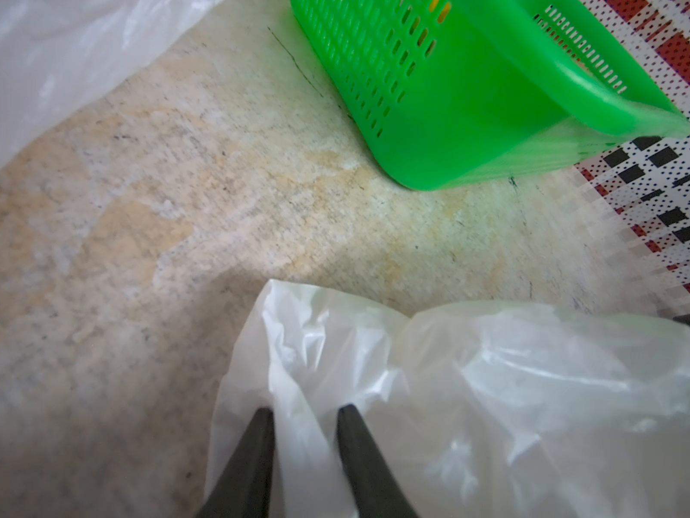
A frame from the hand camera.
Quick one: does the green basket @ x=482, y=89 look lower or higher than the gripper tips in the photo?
In the photo, the green basket @ x=482, y=89 appears higher than the gripper tips.

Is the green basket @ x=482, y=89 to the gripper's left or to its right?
Looks like right.

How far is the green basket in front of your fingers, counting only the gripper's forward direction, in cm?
8 centimetres more.

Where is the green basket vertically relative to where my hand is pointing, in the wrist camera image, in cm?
You need 9 centimetres up.

